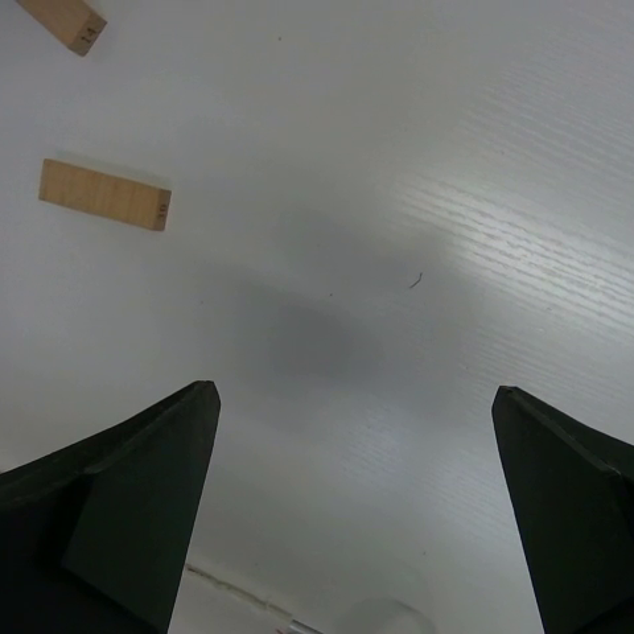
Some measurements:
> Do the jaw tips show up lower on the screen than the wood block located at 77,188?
Yes
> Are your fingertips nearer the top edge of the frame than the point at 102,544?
Yes
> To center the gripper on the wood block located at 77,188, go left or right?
Left
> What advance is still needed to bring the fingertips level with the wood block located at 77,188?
178 millimetres
